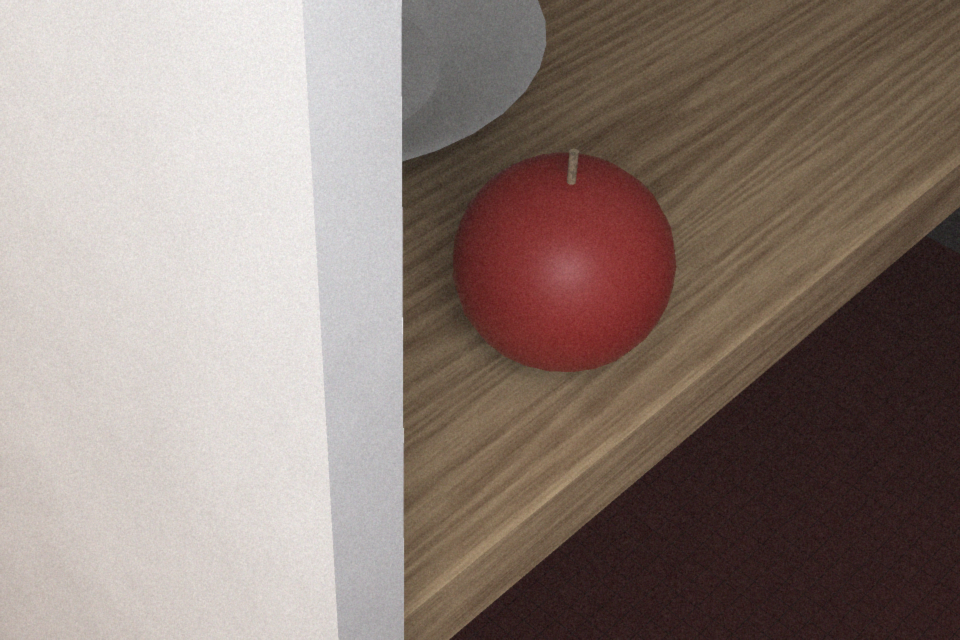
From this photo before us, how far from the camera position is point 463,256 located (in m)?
0.411

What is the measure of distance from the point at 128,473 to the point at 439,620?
0.288 ft

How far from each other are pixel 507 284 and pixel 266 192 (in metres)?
0.151

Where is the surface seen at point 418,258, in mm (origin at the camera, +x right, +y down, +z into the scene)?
(-19, -19, 468)

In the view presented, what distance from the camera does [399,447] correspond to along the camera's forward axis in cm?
30.7

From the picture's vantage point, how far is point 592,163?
414 millimetres

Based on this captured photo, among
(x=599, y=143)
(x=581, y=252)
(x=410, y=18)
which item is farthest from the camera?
(x=410, y=18)

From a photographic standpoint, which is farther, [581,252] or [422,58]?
[422,58]

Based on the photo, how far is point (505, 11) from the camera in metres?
0.541

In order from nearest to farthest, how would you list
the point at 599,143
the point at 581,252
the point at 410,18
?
the point at 581,252 → the point at 599,143 → the point at 410,18

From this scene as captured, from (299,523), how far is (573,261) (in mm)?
117

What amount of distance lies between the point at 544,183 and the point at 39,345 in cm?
13.7

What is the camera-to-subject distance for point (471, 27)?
0.544 m

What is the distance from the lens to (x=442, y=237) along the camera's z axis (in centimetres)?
47.6

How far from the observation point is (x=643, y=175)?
0.502 meters

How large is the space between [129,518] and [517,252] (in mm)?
122

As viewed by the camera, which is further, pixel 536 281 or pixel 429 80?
pixel 429 80

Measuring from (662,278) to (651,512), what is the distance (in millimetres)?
1069

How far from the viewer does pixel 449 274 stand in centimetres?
46.3

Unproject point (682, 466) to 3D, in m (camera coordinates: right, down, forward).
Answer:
(0.201, 0.146, 1.497)

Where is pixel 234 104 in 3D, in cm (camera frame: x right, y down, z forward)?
(-4.0, -3.5, 24.8)

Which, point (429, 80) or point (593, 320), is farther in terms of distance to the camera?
point (429, 80)

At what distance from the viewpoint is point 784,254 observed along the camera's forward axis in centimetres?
47.5
